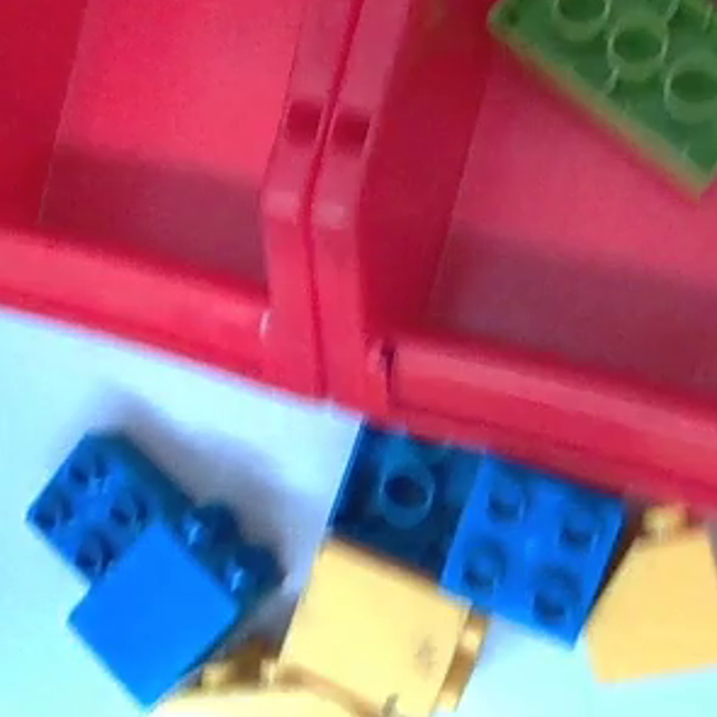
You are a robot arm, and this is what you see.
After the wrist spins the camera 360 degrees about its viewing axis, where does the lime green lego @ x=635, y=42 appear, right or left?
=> right
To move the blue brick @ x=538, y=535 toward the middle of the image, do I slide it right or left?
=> left
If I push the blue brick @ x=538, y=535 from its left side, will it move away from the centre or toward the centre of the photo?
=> away from the centre
